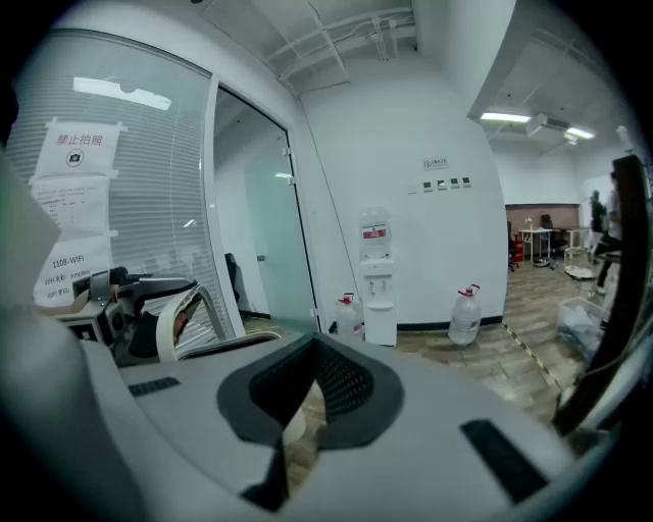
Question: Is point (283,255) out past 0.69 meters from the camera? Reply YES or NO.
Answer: YES

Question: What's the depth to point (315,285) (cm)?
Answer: 150.4

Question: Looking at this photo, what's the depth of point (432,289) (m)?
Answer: 1.289

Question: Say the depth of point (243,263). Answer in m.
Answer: 2.178

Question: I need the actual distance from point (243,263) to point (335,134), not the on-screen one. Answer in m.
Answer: 2.103

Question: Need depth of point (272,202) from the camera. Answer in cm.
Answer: 158.0

